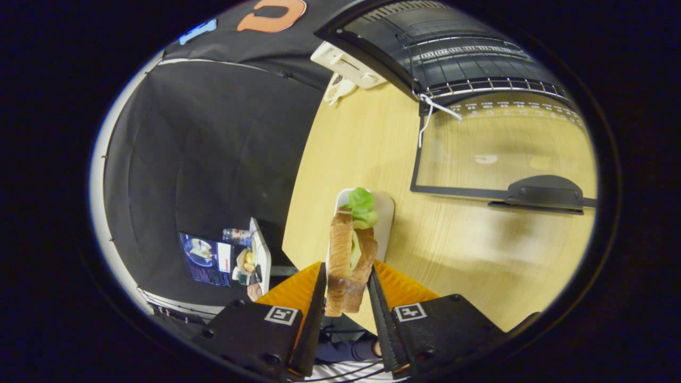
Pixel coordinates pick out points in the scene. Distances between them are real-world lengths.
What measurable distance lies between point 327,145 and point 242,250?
0.82 meters

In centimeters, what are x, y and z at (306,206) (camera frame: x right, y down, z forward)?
(-10.2, 2.4, 45.1)

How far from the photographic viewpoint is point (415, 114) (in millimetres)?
225

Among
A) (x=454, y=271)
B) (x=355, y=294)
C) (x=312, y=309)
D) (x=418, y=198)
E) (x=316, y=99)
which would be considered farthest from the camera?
(x=316, y=99)

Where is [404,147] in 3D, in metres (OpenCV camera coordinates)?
(0.087, -0.087, 0.235)

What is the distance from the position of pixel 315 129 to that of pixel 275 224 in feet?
2.40

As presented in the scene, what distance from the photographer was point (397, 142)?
0.810ft

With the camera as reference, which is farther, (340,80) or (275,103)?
(275,103)

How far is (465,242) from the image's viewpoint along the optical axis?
146 mm

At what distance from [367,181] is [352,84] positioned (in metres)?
0.30

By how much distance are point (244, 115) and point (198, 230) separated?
774 mm

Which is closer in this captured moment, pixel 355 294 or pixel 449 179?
pixel 355 294

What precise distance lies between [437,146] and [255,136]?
34.08 inches

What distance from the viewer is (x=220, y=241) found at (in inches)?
30.35

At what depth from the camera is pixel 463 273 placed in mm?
137

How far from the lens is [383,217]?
0.706ft

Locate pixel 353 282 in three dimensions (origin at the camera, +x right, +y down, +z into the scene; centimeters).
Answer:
(0.6, 7.2, 11.7)

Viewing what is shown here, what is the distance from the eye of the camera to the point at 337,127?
1.313 feet

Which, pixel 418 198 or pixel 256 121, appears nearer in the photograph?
pixel 418 198

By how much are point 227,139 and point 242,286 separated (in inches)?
39.04

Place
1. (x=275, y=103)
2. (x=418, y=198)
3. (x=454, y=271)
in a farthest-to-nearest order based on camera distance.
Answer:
(x=275, y=103)
(x=418, y=198)
(x=454, y=271)

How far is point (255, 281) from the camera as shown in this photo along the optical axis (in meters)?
0.74

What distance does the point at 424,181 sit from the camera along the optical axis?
0.18m
